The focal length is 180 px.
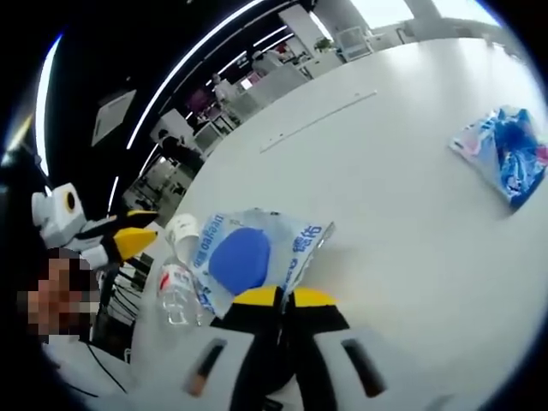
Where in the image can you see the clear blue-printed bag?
(248, 255)

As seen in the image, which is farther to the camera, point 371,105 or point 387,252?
point 371,105

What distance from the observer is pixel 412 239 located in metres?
0.107

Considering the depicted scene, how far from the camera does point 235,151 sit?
1.921 ft

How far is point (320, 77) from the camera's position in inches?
25.77

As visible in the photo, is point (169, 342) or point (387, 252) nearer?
point (387, 252)

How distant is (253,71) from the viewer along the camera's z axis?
7.830 feet

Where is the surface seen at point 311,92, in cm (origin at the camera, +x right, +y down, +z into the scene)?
(10.5, -41.1, 53.4)

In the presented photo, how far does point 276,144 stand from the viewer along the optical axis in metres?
0.379

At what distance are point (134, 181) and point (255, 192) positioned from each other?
593.2 cm

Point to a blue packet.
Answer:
(505, 154)

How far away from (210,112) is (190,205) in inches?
130.26

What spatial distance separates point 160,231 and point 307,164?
199.5 centimetres

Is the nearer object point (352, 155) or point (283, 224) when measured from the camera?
point (283, 224)

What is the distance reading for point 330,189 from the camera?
0.194 metres

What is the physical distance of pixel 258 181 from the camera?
31.7 cm

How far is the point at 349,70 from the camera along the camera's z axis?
1.619 feet

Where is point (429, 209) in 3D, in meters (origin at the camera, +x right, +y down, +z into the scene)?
(0.118, 0.001, 0.108)

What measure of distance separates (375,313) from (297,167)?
0.720 ft

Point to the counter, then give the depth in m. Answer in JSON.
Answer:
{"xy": [385, 214], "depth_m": 0.134}
